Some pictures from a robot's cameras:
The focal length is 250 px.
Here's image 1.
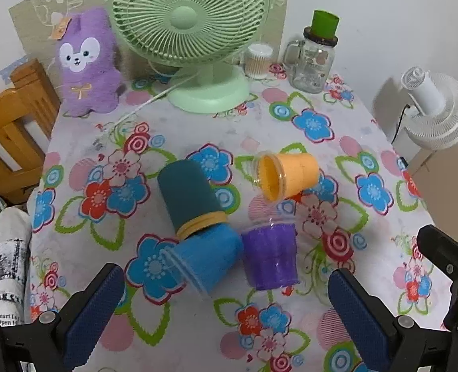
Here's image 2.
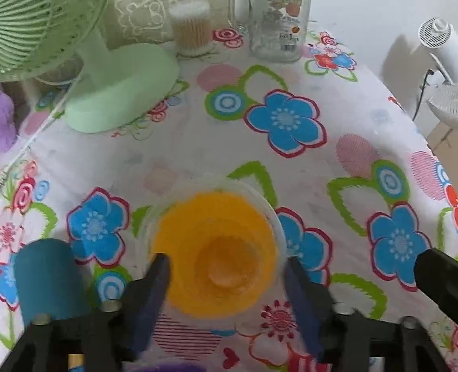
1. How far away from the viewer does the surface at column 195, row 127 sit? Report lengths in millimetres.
roughly 251 millimeters
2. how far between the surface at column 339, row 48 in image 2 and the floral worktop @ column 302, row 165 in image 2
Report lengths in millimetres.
roughly 247 millimeters
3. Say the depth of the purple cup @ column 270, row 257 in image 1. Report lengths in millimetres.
roughly 260 millimeters
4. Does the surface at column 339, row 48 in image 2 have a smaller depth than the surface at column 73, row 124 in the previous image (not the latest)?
yep
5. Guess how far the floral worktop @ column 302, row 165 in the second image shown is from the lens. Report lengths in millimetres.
roughly 223 millimeters
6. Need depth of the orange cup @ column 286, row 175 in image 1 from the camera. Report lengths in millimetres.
roughly 305 millimeters
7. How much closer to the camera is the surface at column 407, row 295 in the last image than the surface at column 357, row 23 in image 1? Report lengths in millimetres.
332 millimeters
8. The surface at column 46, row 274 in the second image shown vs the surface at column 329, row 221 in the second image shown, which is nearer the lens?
the surface at column 46, row 274 in the second image shown
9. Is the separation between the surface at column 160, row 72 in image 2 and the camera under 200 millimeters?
nope
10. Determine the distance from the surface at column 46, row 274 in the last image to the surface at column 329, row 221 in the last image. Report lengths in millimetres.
roughly 236 millimeters
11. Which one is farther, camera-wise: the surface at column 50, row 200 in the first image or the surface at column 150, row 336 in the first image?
the surface at column 50, row 200 in the first image
